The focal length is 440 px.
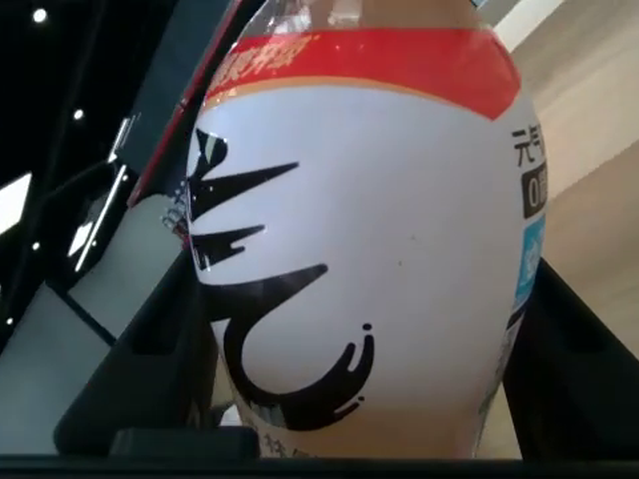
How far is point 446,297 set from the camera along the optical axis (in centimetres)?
7.0

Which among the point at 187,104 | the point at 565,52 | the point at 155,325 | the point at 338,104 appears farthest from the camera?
the point at 187,104

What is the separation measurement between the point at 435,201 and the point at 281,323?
1.26 inches

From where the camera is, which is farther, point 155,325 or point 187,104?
point 187,104

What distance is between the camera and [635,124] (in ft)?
1.174

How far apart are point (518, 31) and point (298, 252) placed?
0.816 ft

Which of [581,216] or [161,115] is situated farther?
[161,115]

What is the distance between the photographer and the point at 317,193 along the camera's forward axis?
0.066m

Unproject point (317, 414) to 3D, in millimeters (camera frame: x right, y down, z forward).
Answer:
(0, 32, 79)

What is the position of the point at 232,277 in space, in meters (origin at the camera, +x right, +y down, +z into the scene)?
(-0.015, 0.006, 0.074)

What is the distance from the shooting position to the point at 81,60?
2.791 metres

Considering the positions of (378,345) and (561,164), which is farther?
(561,164)

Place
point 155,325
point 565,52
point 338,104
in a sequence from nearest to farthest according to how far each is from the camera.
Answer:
point 338,104 → point 155,325 → point 565,52

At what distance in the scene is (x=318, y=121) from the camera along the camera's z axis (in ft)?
0.213

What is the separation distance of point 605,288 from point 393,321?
296mm

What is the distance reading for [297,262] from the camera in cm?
6.9

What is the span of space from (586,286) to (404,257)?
30.9 cm

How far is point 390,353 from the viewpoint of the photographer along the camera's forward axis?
0.239 feet

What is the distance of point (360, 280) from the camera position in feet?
0.226

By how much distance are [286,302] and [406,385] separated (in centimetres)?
2.6

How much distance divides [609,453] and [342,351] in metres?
0.041

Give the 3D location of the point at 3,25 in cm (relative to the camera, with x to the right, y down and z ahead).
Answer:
(-167.9, -113.5, 227.4)

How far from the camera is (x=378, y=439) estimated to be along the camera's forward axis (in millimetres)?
80
